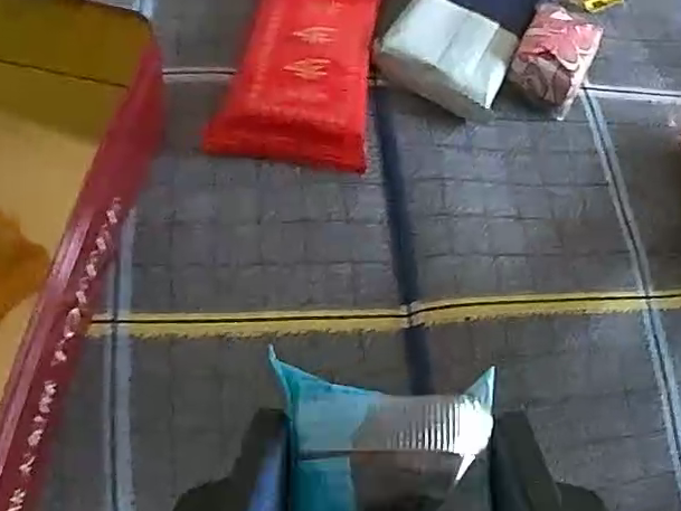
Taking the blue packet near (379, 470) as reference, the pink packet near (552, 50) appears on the right side in the photo.
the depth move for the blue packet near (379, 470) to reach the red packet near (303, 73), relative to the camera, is farther
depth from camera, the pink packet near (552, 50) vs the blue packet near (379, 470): farther
